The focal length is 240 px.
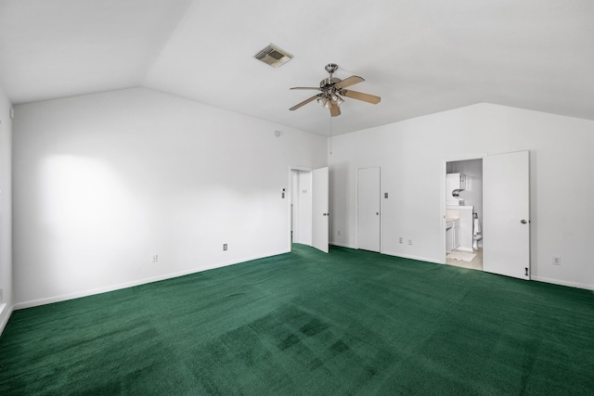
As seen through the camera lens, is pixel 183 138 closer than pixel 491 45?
No

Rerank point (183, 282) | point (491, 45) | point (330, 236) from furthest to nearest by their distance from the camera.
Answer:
point (330, 236) → point (183, 282) → point (491, 45)

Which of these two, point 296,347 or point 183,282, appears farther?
point 183,282

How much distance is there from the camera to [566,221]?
139 inches

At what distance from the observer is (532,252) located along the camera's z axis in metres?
3.80

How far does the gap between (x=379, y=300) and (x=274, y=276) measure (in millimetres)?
1706

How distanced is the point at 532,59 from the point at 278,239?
478 cm

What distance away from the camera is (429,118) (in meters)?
4.82

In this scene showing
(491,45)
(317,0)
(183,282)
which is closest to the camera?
(317,0)

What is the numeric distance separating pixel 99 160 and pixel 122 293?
6.19 feet

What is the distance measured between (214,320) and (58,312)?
1924 millimetres

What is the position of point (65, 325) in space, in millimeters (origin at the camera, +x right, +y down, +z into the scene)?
(-2448, 1354, 2492)

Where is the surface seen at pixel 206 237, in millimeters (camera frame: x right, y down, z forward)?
(-1663, 733, 4332)

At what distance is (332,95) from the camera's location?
3080 mm

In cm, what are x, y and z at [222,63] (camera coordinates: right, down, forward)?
(-94, -169, 295)

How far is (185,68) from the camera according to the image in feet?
10.2

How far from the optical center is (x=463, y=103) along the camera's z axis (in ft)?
13.7

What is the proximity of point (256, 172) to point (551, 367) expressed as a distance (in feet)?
15.5

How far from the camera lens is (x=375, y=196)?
5695mm

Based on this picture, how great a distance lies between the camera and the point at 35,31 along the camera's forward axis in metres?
1.72

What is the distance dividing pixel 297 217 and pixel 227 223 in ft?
8.58

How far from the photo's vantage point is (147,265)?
3.69m
